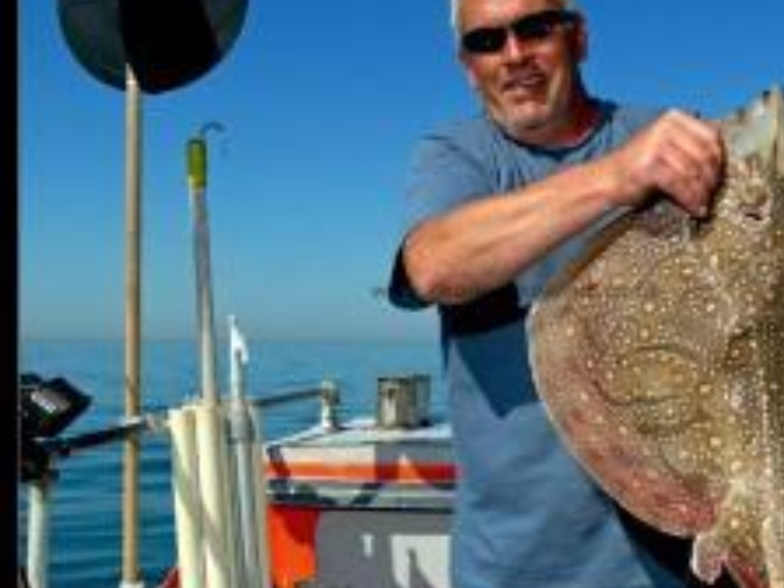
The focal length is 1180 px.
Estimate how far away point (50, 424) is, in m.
2.805
